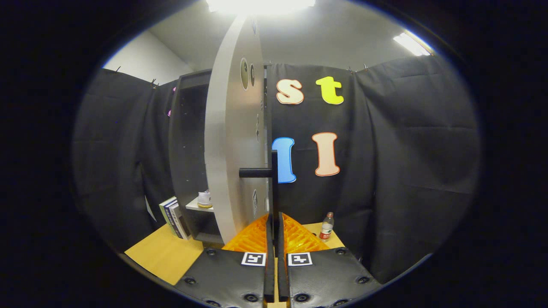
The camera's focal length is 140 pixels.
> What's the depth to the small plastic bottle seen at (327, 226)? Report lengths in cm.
55.5 cm
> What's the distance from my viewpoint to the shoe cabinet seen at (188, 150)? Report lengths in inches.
20.8 in
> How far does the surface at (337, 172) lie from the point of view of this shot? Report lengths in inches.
32.7 in
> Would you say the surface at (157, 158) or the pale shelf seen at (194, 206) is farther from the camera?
the surface at (157, 158)
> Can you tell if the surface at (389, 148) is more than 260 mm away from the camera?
yep
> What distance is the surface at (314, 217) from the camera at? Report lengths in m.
0.843 m
